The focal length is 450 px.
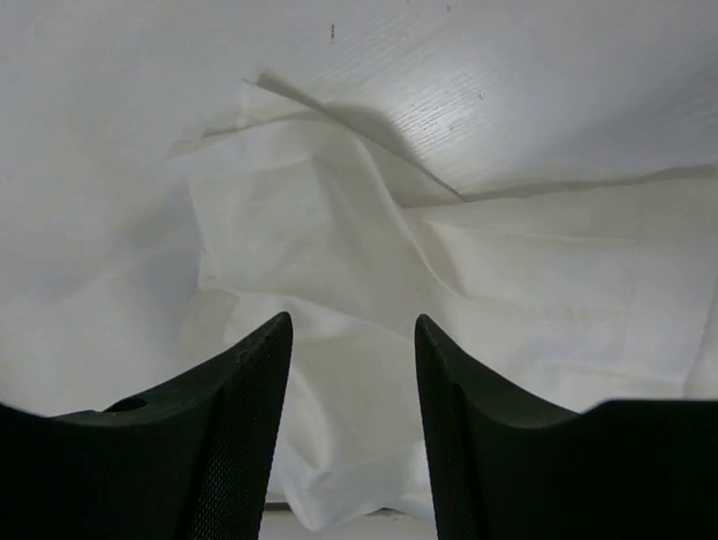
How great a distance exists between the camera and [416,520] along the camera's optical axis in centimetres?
38.1

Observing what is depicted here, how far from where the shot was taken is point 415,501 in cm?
38.0

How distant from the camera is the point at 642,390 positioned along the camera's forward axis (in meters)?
0.26

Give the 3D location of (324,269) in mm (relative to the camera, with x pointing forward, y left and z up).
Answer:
(320, 25, 0)

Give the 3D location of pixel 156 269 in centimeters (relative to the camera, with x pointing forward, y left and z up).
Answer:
(39.3, 17.8, 0.0)

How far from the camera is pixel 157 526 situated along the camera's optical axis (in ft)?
0.21

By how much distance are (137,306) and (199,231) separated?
134mm

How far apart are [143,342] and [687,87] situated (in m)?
0.47

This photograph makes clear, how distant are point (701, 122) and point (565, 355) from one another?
0.14 metres

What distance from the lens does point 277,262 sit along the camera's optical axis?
0.33m

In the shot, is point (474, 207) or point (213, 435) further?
point (474, 207)

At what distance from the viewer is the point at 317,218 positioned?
303 millimetres

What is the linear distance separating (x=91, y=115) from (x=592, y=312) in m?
0.38

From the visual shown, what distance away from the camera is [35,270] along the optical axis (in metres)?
0.48

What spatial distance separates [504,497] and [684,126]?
0.22m

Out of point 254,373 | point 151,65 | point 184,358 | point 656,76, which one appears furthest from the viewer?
point 184,358

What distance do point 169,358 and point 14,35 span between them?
0.967 feet

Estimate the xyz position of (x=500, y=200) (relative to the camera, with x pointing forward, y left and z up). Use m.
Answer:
(0.251, -0.080, 0.039)

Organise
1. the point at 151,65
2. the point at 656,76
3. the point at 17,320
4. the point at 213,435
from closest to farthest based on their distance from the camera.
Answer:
the point at 213,435
the point at 656,76
the point at 151,65
the point at 17,320

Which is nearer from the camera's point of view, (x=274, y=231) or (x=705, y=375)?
(x=705, y=375)

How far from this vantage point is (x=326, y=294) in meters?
0.33

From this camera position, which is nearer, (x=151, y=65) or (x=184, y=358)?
(x=151, y=65)

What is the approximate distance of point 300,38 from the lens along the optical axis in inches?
10.08
